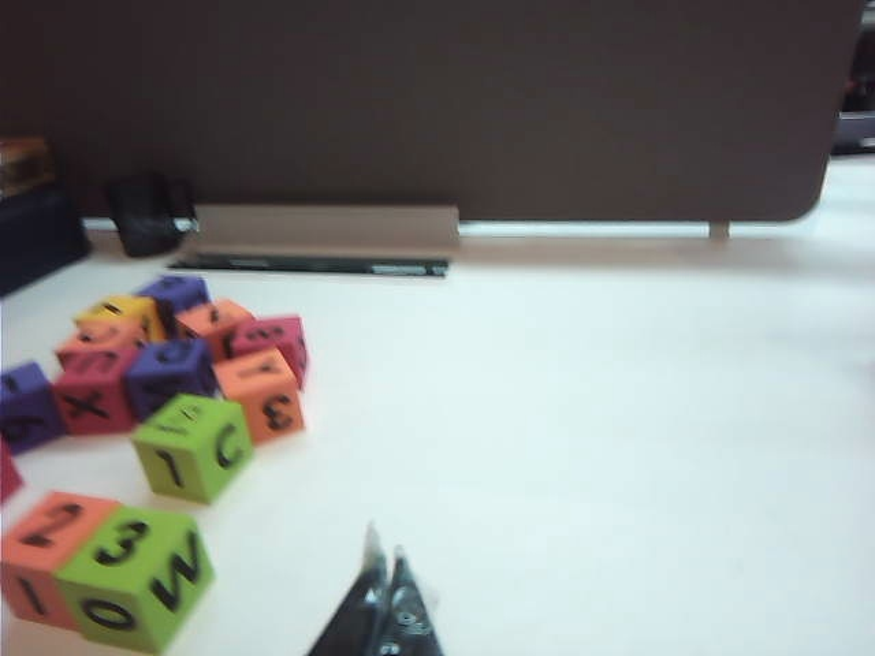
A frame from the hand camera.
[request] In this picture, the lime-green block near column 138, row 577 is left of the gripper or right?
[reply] Left, I think.
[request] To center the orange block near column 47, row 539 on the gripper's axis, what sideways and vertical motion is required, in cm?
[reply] The alignment correction needed for the orange block near column 47, row 539 in gripper coordinates is 20.8 cm to the left and 19.0 cm down.
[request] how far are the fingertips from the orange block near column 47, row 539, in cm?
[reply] Close to 32.3 cm.
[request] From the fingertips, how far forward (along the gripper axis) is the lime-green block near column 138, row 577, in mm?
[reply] That'd be 133 mm.
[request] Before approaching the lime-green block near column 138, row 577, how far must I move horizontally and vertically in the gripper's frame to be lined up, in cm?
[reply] It's 14.5 cm to the left and 18.5 cm down.
